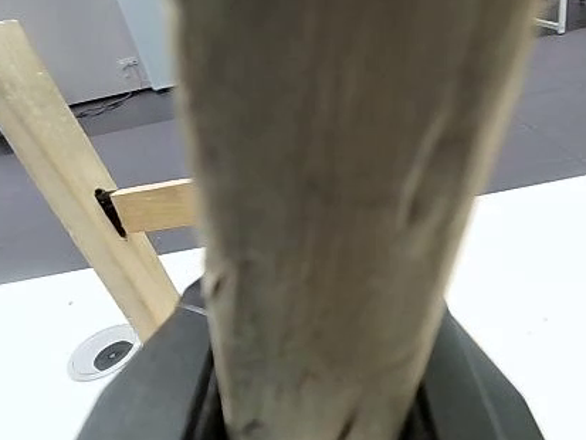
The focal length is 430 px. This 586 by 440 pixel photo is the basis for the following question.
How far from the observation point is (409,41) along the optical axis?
5.6 centimetres

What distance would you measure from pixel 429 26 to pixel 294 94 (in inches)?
0.87

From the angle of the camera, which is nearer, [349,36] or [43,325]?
[349,36]

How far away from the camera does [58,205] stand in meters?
0.221

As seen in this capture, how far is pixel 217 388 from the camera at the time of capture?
2.47 inches

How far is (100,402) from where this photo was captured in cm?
6.5

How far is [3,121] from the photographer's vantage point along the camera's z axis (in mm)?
194

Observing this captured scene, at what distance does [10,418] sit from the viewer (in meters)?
0.316

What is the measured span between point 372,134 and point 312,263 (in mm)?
18

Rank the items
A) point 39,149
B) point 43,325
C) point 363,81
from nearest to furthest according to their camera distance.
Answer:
point 363,81, point 39,149, point 43,325

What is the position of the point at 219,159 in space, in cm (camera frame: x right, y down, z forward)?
(-1.0, -0.8, 6.2)

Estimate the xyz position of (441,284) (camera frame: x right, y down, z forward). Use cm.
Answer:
(2.2, 1.0, 6.2)

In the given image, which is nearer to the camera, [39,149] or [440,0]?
[440,0]

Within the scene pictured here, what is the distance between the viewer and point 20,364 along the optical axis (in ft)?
1.188

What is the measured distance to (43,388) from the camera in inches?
13.10

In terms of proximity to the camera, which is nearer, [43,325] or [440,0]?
[440,0]

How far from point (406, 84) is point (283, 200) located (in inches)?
0.83

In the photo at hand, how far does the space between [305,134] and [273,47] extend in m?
0.011

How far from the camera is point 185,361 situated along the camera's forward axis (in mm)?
64

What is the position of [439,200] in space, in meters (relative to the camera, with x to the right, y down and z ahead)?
(0.020, -0.003, 0.056)

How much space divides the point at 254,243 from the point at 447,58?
3.6 centimetres

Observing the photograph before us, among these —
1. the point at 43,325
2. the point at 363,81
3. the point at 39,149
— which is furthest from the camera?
the point at 43,325

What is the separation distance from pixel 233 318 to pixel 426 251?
3.0 cm
